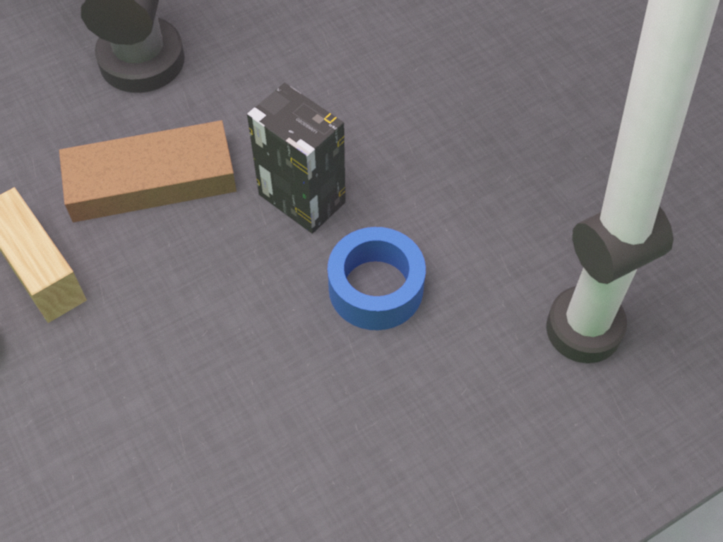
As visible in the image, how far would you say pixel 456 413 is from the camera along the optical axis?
110.1 cm

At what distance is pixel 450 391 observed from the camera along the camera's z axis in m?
1.115

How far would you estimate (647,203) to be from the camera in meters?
0.904

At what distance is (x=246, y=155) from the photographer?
1.285 metres

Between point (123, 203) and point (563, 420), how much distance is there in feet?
1.929

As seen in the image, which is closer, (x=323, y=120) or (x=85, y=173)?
(x=323, y=120)

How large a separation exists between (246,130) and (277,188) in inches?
5.72

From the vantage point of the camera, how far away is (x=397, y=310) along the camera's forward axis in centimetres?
112.2

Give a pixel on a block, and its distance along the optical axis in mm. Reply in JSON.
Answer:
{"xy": [37, 259], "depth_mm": 1122}

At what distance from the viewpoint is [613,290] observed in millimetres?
1022

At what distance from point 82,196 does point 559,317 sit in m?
0.587

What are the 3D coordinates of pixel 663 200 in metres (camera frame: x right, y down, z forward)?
(0.381, -0.089, 1.250)

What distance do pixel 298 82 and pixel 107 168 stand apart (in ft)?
0.957

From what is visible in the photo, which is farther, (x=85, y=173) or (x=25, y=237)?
(x=85, y=173)

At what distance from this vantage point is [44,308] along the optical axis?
44.52 inches

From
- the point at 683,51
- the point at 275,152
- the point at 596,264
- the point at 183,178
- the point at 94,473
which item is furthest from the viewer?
the point at 183,178

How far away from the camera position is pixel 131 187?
120.8cm

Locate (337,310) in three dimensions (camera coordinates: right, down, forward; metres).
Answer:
(-0.029, 0.046, 1.161)
